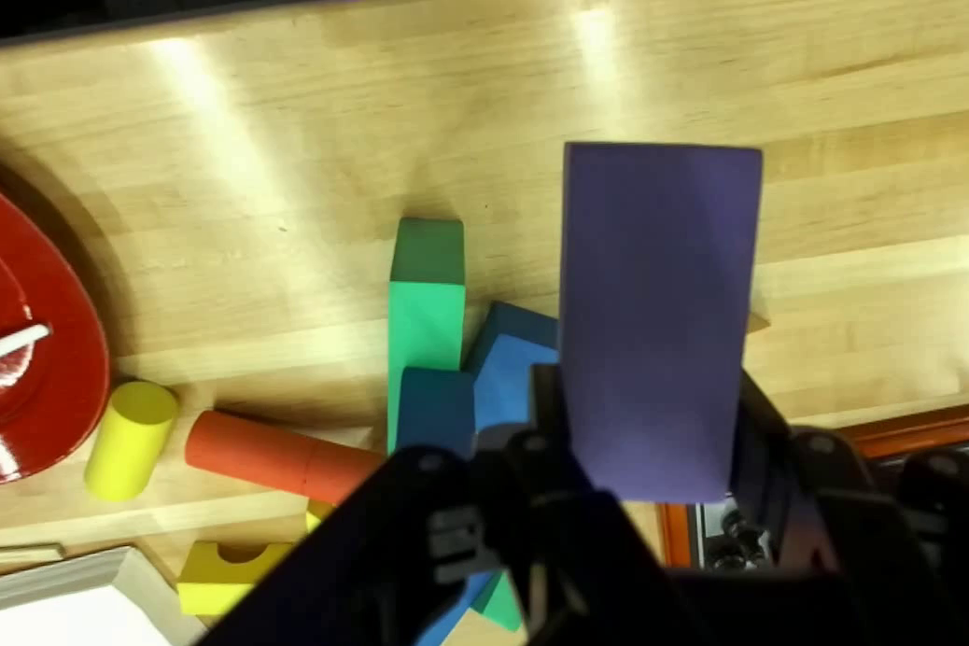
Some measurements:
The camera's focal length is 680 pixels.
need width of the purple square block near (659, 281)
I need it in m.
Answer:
0.037 m
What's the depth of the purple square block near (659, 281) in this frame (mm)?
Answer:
136 mm
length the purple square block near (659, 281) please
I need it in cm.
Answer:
7.4 cm
